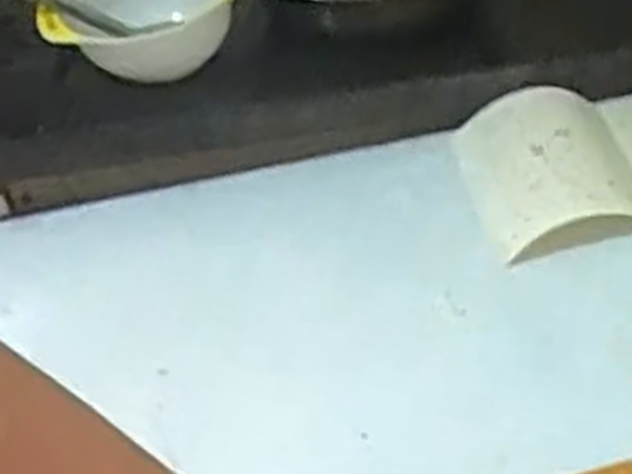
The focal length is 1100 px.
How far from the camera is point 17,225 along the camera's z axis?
31.28 inches

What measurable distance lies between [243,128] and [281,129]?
27mm

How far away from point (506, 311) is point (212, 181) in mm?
249

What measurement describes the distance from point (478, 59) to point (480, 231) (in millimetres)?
143

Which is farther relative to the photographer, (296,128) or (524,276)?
(296,128)

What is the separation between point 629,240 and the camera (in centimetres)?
65.0

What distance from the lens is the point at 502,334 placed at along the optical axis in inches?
24.55

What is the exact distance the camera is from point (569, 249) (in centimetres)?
65.4

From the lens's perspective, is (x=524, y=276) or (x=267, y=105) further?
(x=267, y=105)

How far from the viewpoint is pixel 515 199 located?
66.7cm

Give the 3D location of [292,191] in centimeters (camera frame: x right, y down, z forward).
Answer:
(-1.5, -3.1, 77.6)

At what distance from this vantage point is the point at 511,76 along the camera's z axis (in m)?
0.744

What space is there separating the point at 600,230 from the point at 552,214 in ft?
0.102

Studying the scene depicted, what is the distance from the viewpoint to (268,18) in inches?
31.54

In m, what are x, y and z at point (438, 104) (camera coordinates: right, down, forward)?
(0.086, -0.092, 0.770)

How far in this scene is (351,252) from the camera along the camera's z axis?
28.75 inches

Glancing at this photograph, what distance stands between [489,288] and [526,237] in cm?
3.9

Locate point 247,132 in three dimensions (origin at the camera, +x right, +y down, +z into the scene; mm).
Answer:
(-45, -72, 784)

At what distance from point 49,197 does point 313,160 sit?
0.613ft

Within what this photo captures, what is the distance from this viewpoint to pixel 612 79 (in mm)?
742
